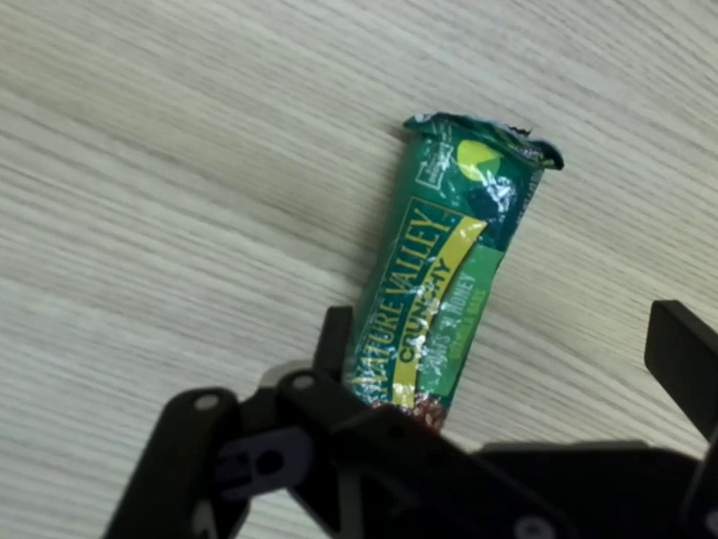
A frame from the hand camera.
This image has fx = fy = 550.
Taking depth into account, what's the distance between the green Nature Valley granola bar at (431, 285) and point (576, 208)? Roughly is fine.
7 cm

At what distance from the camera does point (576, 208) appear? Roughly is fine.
20 cm

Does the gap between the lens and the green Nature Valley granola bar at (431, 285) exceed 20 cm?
No

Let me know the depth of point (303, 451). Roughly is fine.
11 cm

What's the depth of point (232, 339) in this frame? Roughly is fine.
19 cm

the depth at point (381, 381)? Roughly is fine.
18 cm

